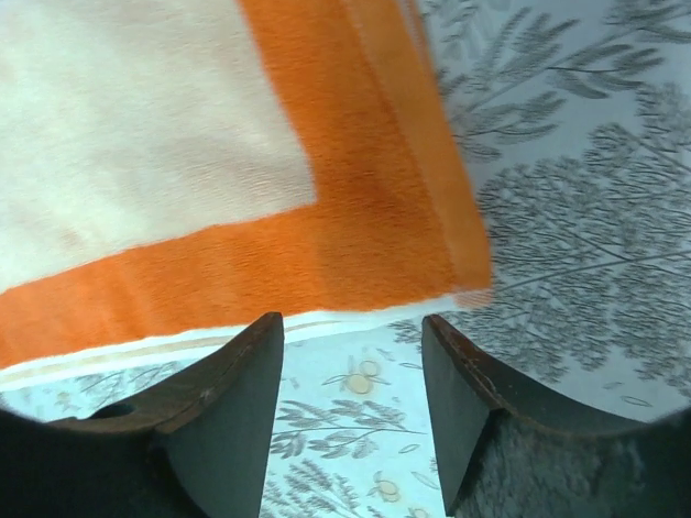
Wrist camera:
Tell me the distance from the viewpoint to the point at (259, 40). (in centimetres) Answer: around 16.9 centimetres
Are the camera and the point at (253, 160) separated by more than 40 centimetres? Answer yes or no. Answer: no
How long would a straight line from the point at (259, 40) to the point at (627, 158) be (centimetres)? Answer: around 12.8 centimetres
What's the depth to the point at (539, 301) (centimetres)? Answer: around 16.9 centimetres
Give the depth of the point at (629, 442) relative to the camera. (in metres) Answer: around 0.042 metres
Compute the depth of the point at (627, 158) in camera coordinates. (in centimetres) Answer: around 14.2 centimetres
